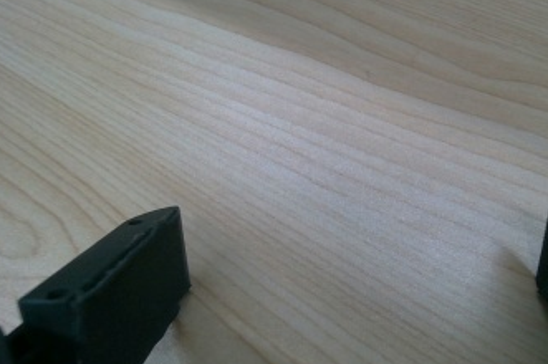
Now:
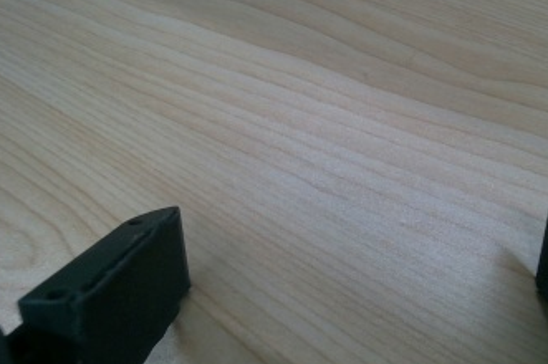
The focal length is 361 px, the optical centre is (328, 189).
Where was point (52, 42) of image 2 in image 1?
[58, 35]
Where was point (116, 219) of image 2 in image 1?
[118, 211]
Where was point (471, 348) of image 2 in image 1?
[467, 345]
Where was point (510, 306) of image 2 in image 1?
[508, 305]
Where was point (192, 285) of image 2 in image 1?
[192, 281]
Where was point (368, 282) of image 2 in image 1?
[366, 278]
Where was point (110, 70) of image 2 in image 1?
[114, 64]
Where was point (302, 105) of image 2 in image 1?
[304, 101]
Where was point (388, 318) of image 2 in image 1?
[385, 314]
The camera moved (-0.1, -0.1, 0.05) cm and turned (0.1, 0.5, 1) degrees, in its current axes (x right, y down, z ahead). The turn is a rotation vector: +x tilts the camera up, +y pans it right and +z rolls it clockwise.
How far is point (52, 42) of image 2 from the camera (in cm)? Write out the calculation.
Match in image 1: (58, 35)
Lens distortion: small
Without the rotation = (58, 35) rotated by (-0.1, -0.5, -1) degrees = (51, 40)
Disparity in y = 40 − 42 = -2 px, too small to triangulate
Depth by eye ≈ 13.8 cm
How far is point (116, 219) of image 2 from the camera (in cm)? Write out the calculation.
Match in image 1: (118, 211)
Lens distortion: small
Without the rotation = (118, 211) rotated by (-0.1, -0.5, -1) degrees = (114, 215)
Disparity in y = 215 − 219 = -4 px, too small to triangulate
Depth by eye ≈ 10.4 cm
